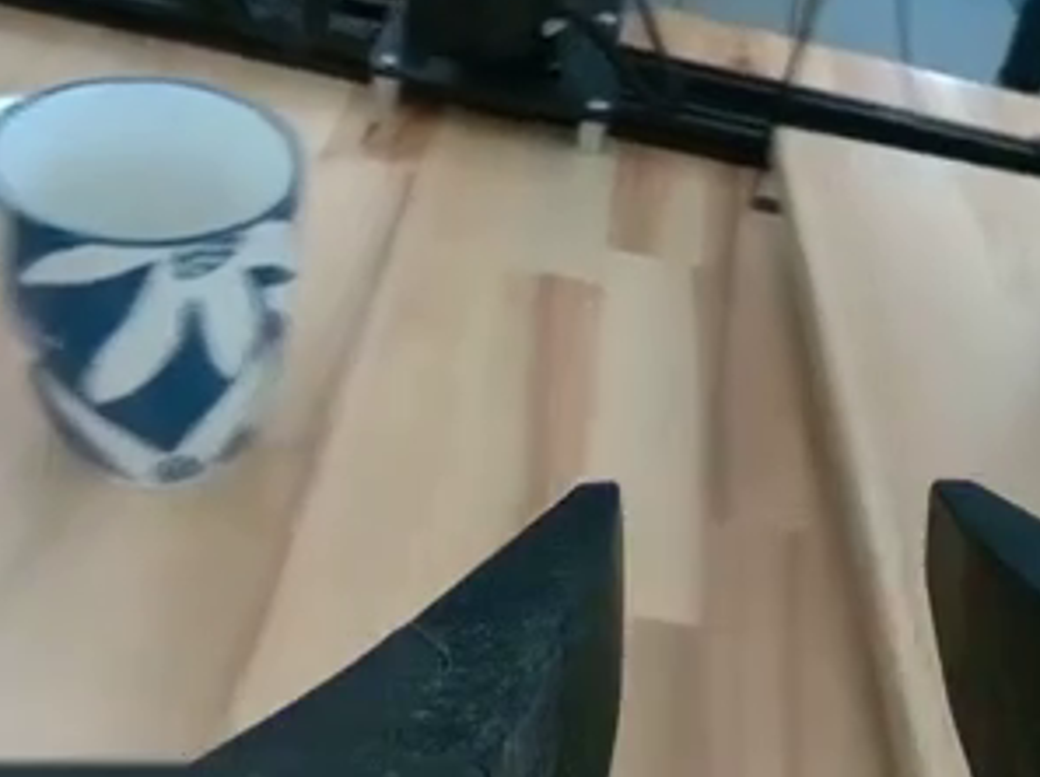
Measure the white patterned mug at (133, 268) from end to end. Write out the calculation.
True span: about 12.4 cm
Endpoints: (133, 78), (133, 477)
Span in the image = 477 - 78 = 399 px
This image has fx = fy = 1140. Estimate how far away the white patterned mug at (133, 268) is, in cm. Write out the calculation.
Depth = focal length * true span / span in the image = 1140 * 12.4 / 399 = 35.4 cm
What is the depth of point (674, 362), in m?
0.48
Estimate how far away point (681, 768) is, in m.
0.34
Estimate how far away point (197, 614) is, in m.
0.33
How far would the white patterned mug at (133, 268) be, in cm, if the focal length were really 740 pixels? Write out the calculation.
Depth = focal length * true span / span in the image = 740 * 12.4 / 399 = 23.0 cm
